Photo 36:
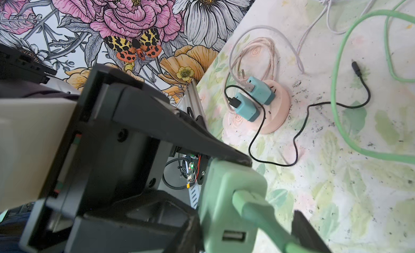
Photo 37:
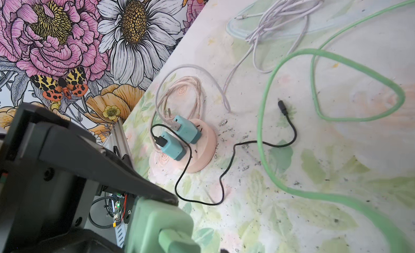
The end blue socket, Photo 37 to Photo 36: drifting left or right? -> right
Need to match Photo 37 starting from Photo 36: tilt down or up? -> up
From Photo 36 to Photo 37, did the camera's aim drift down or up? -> up
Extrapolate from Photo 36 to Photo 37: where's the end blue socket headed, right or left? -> left
